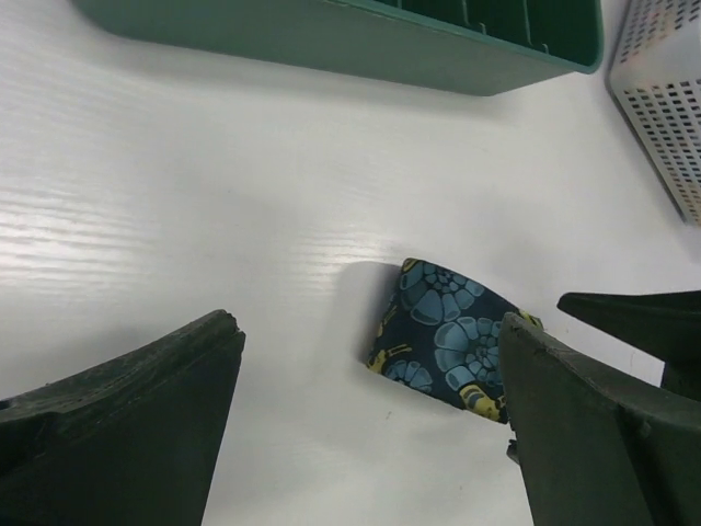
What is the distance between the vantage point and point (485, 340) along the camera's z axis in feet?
0.82

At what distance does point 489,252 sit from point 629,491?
29.8 centimetres

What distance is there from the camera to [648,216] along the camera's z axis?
535 mm

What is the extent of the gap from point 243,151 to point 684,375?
271 mm

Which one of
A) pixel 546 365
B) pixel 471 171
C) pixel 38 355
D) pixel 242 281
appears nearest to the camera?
pixel 546 365

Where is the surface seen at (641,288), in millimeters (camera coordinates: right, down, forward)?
(328, 29, 512)

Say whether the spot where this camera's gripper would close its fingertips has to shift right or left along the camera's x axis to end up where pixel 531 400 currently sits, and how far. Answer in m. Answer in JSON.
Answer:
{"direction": "right", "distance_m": 0.038}

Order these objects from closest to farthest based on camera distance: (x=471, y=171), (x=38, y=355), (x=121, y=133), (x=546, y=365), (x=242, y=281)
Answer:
(x=546, y=365), (x=38, y=355), (x=121, y=133), (x=242, y=281), (x=471, y=171)

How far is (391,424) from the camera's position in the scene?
0.950ft

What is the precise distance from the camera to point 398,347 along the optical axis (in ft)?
0.83

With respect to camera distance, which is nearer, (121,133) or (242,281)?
(121,133)

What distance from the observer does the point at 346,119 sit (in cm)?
27.9

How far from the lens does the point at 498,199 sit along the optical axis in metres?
0.36

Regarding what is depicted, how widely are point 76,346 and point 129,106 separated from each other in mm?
103

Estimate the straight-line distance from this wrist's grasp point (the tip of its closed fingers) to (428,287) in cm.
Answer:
11.4

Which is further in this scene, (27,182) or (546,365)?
(27,182)

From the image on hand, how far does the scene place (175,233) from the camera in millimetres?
220

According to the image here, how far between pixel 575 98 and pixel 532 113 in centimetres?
8.1

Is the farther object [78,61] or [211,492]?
[211,492]

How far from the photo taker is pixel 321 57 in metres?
0.25

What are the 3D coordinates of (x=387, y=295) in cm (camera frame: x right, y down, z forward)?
(2.3, 2.0, 29.2)

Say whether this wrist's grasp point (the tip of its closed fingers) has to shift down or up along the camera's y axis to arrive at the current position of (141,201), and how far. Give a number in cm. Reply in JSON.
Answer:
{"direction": "up", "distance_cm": 4.5}

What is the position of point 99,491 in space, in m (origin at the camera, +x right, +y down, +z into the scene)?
(-0.041, 0.037, 0.080)

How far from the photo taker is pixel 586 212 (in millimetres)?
445

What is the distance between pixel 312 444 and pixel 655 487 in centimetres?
21.8

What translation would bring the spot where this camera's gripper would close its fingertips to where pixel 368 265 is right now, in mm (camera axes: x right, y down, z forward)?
(6, -17, 135)

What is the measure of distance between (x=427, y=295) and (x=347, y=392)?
0.07 m
